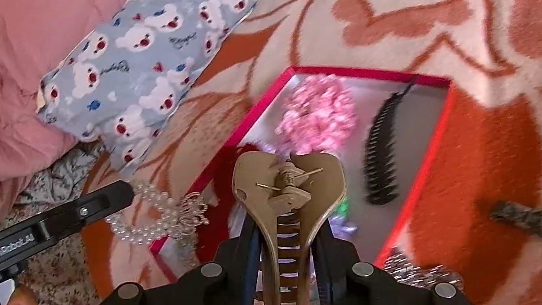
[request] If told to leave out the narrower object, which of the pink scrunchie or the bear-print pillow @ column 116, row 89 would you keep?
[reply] the bear-print pillow
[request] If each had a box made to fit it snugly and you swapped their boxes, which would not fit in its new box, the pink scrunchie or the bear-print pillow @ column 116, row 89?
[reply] the bear-print pillow
